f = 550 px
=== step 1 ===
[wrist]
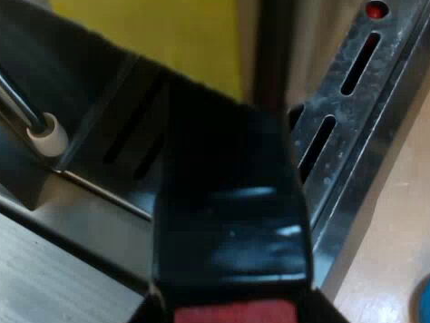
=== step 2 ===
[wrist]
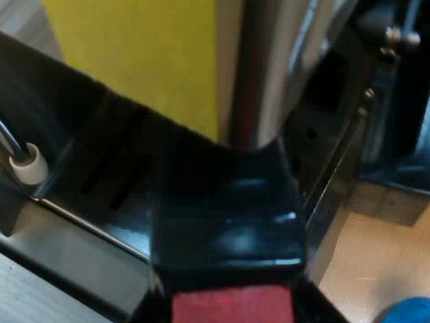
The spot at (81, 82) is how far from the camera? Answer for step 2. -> 252 mm
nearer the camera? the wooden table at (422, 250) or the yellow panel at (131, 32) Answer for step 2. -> the yellow panel
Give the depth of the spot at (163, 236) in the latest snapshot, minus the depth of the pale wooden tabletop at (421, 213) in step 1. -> -198 mm
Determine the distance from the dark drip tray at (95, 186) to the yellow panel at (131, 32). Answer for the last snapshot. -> 199 mm
